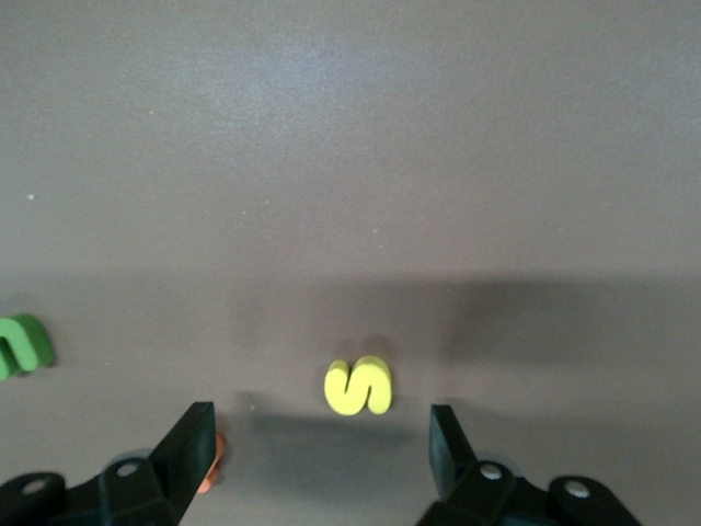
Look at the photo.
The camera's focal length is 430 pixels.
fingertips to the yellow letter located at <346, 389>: 1.6 centimetres
